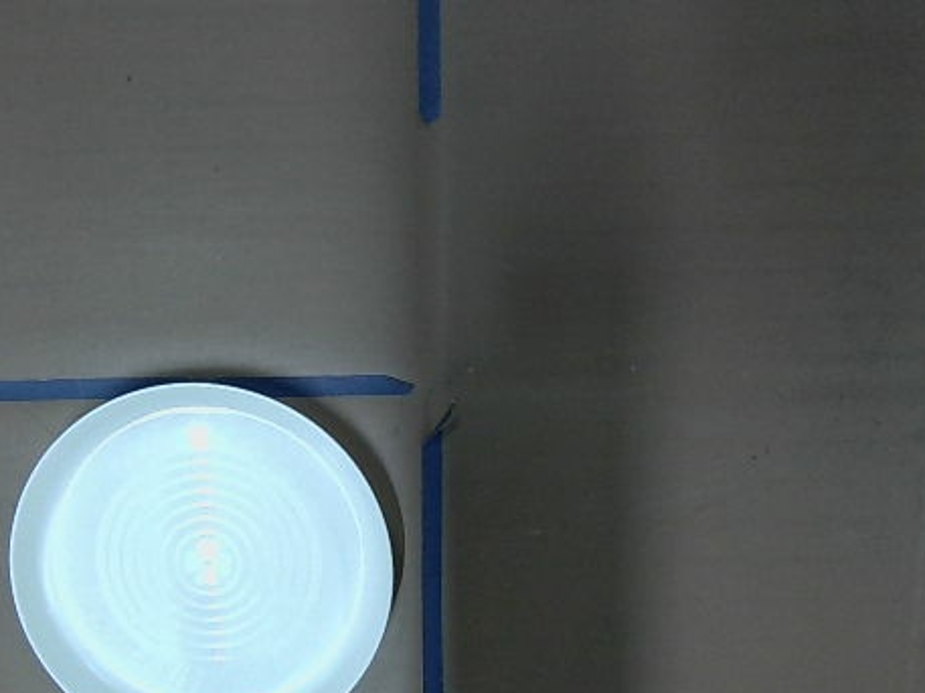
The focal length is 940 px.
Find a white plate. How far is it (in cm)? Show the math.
Position in the image: (201, 554)
Edge pixels: (16, 511), (385, 618)
Apparent size = sqrt((385 - 16)^2 + (618 - 511)^2) = 384 px
True size: about 18.2 cm
Depth = focal length * true size / apparent size = 940 * 18.2 / 384 = 44.6 cm
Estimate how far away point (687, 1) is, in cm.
40.5
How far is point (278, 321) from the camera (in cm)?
43.7
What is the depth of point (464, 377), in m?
0.438
